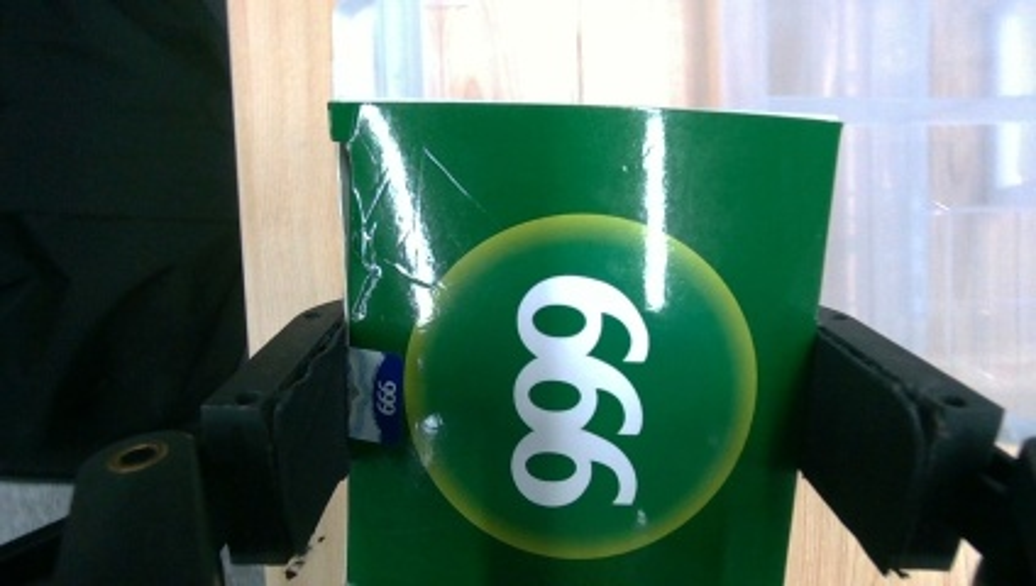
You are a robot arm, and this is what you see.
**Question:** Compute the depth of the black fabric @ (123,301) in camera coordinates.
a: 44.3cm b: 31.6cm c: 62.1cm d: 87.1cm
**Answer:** b

